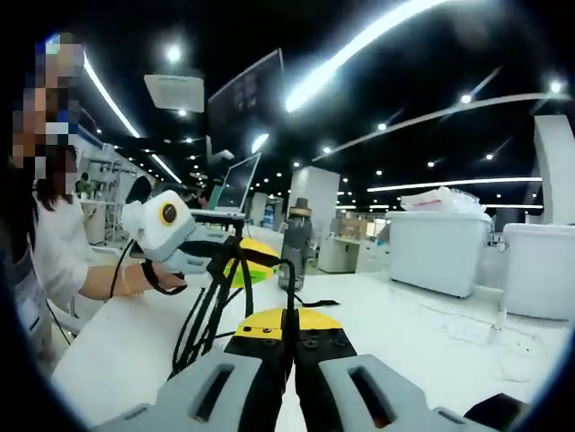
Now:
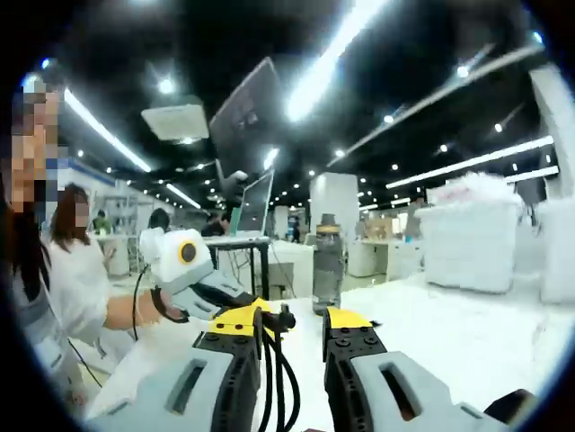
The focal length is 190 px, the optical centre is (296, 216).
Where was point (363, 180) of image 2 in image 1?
[345, 180]
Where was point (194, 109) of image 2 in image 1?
[196, 82]
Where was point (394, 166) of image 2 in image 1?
[379, 172]
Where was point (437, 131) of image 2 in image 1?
[427, 148]
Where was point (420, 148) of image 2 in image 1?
[408, 160]
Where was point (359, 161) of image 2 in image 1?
[345, 161]
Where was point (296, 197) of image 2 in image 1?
[277, 186]
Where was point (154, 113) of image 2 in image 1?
[156, 79]
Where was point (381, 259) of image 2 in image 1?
[351, 258]
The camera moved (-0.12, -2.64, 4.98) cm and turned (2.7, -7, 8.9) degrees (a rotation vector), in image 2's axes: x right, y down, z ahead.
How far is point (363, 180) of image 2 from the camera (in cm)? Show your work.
In image 1: (345, 180)
Lens distortion: small
Without the rotation = (345, 180) rotated by (-2.7, 7, -8.9) degrees = (364, 179)
Shift in x = 364 − 363 = 1 px, too small to triangulate
Depth by eye ≈ 568.7 cm
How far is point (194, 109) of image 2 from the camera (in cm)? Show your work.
In image 1: (196, 82)
Lens distortion: too large to triangulate
Depth by eye ≈ 202.1 cm
